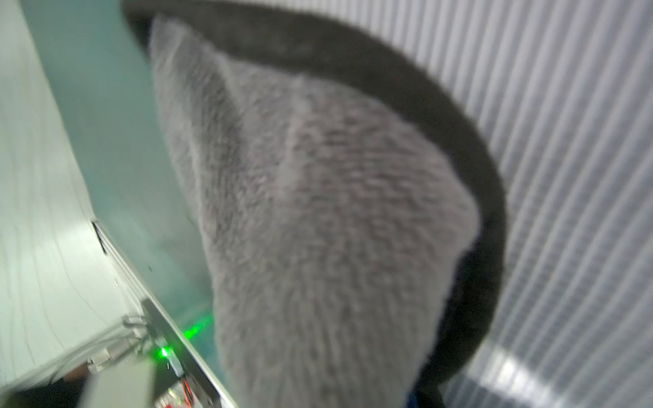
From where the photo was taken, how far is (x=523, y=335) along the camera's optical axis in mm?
63

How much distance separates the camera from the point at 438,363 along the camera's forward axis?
0.275 ft

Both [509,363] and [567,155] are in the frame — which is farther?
[509,363]

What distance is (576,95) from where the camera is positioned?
0.044 metres

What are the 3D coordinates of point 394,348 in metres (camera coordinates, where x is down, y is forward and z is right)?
(0.046, 0.077, 0.023)

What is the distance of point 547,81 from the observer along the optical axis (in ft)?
0.151

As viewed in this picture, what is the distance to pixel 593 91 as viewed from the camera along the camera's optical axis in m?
0.043

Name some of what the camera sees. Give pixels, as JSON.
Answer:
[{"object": "cloth", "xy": [317, 213]}, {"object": "bag", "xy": [340, 204]}]

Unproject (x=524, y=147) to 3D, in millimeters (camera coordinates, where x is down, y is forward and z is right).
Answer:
(-12, 51, 44)

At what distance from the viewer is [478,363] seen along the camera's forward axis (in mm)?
77

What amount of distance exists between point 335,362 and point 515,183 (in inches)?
2.77

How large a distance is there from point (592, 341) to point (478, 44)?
0.070 m

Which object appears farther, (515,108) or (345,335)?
(345,335)

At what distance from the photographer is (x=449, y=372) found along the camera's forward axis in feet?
0.269

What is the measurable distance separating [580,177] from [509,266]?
0.025 meters

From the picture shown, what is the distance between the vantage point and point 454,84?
0.179ft
